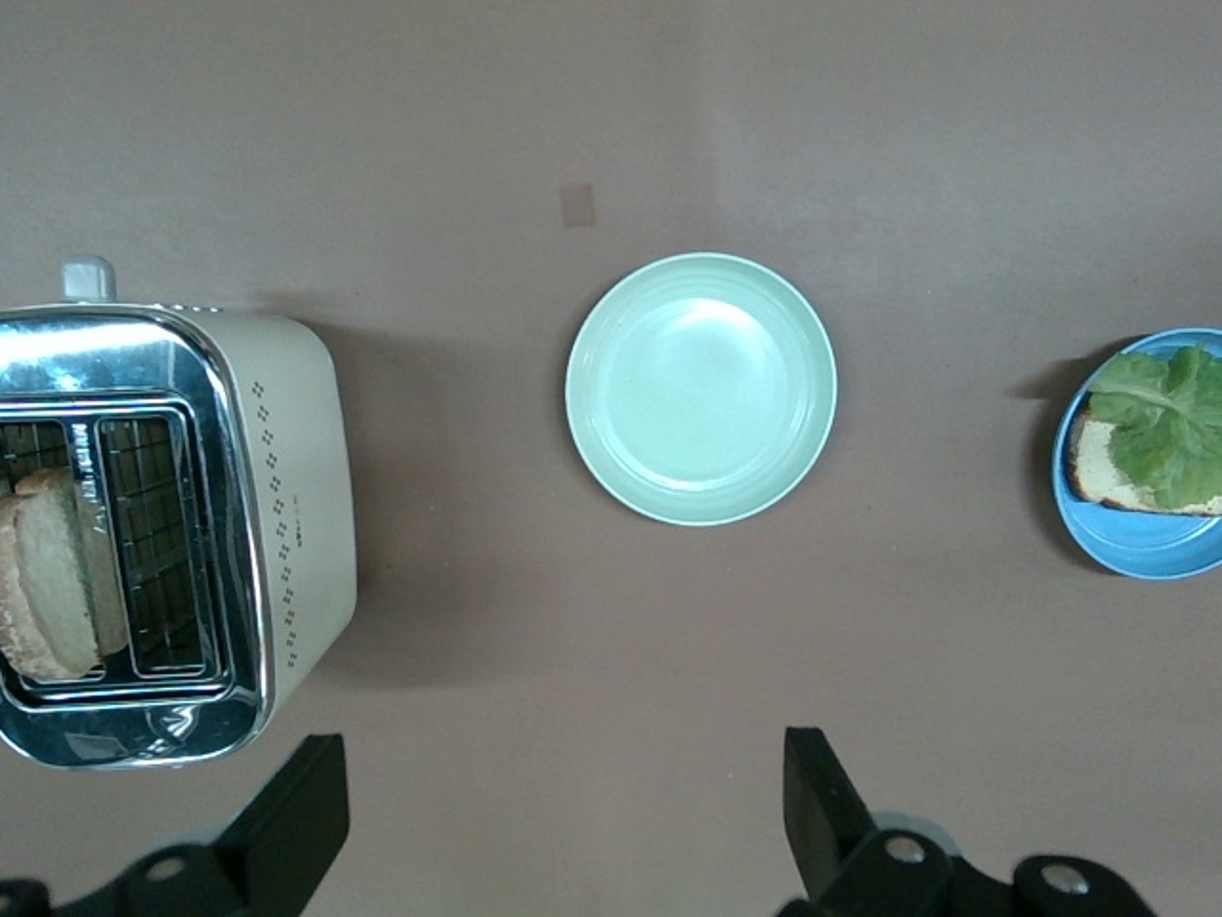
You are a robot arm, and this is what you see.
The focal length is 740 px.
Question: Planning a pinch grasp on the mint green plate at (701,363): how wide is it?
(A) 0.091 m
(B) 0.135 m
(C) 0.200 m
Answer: C

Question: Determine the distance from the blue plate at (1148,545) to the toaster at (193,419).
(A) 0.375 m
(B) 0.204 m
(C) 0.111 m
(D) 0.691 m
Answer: D

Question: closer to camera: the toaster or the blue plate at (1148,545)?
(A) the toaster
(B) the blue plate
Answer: A

